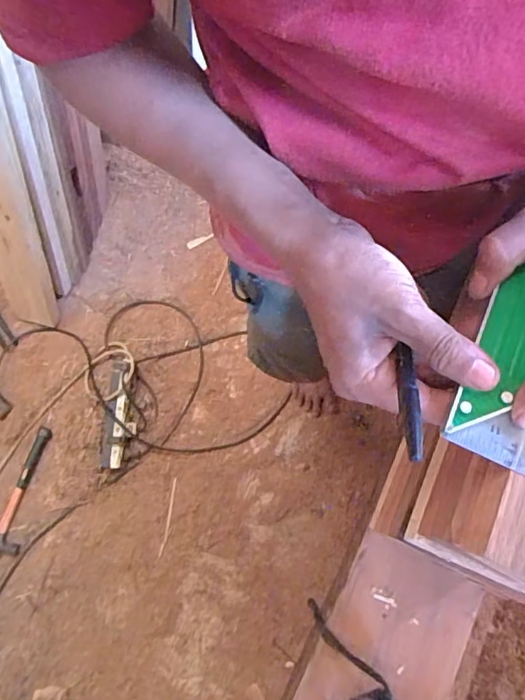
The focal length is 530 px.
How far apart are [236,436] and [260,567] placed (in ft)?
0.948

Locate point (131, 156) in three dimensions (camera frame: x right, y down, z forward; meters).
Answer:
(-0.368, -0.552, 1.494)

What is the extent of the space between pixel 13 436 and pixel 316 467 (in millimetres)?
729

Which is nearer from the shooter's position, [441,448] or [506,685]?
[441,448]

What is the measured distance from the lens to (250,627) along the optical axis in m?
1.204

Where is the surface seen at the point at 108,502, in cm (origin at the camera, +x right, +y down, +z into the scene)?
(-34.7, 34.2, 128.1)

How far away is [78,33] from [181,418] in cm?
108.4

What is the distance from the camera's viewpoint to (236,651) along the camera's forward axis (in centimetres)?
120.1

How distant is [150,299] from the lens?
1.405 m

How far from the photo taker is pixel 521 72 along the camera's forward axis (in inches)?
8.53

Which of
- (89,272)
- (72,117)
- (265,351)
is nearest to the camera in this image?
(265,351)

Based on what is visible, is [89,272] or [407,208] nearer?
[407,208]

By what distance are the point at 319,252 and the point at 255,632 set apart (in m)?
1.132

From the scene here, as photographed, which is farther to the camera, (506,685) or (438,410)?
(506,685)

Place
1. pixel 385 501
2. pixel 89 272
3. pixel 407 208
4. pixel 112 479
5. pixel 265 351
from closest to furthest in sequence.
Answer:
pixel 407 208 < pixel 385 501 < pixel 265 351 < pixel 112 479 < pixel 89 272

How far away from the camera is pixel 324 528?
4.054ft

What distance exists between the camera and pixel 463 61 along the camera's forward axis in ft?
0.716

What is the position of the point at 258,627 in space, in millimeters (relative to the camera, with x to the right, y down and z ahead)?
(-3, 588, 1201)

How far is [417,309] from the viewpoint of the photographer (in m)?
0.268

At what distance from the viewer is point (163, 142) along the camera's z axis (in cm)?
31.5

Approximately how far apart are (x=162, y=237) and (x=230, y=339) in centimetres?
34.7

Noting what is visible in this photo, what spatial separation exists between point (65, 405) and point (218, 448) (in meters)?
0.393

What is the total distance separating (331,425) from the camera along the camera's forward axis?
4.196ft
